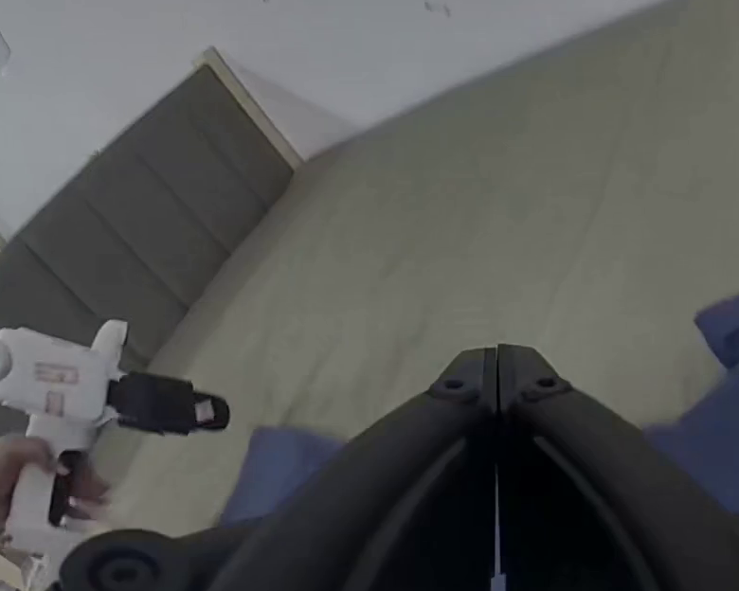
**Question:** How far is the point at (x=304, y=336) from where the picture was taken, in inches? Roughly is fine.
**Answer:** From the viewpoint of this photo, the point at (x=304, y=336) is 28 in away.

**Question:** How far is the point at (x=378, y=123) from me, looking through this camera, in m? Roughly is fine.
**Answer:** Looking through the camera, the point at (x=378, y=123) is about 1.19 m away.

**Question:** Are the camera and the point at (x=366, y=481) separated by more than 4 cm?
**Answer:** yes

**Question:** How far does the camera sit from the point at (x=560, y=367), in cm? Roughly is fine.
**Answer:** The distance between the lens and the point at (x=560, y=367) is 40 cm.

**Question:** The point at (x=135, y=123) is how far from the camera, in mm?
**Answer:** The camera is separated from the point at (x=135, y=123) by 1074 mm.

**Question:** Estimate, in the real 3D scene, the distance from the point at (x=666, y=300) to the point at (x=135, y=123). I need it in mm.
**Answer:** Measured in 3D, the distance from the point at (x=666, y=300) to the point at (x=135, y=123) is 1080 mm.

